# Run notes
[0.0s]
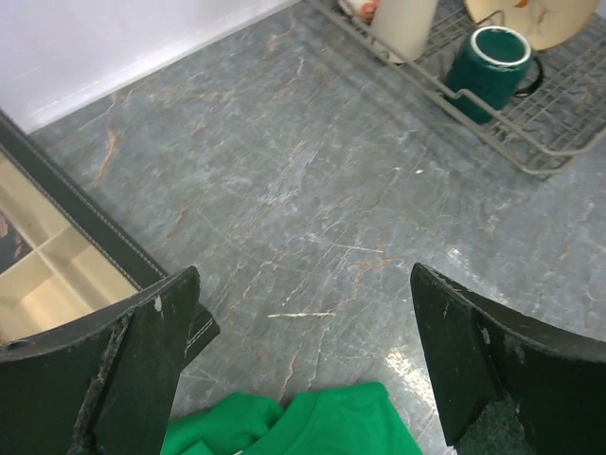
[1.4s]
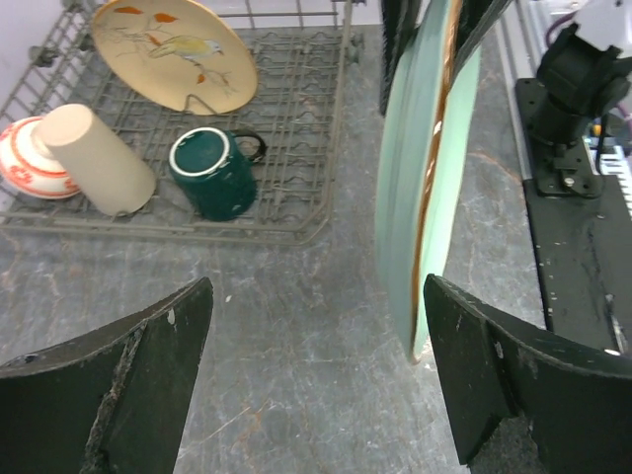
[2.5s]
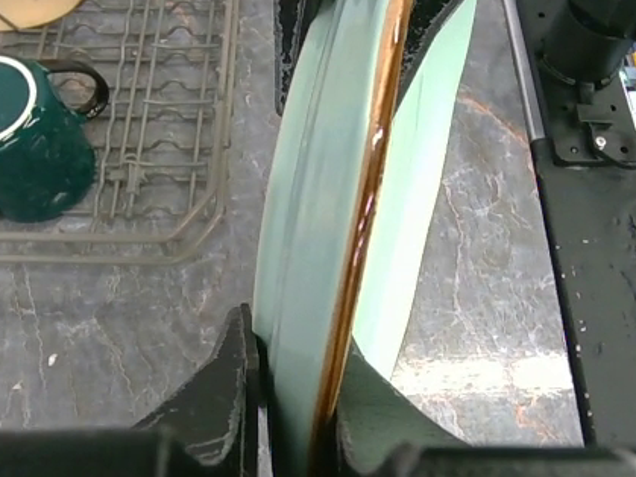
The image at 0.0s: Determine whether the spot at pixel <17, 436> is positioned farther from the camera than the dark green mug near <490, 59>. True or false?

false

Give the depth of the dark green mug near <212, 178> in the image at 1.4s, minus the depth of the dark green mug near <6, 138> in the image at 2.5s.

71mm

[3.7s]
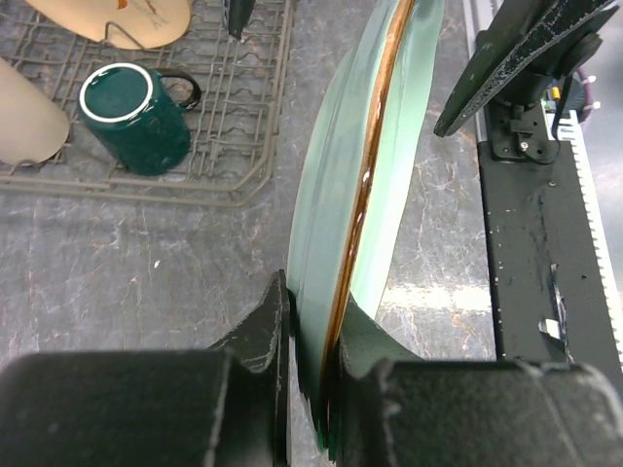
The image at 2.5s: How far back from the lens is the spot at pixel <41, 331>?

400mm

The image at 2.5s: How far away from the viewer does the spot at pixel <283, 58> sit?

126mm

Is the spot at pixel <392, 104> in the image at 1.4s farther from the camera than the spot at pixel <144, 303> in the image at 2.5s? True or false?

false

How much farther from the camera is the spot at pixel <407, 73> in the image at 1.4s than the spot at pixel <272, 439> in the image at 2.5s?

46mm

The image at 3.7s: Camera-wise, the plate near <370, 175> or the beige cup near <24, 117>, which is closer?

the plate

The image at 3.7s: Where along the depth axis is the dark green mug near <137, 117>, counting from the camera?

353mm

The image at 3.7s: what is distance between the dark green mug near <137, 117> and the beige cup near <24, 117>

137mm

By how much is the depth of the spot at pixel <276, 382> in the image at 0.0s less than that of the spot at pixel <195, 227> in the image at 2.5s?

91mm

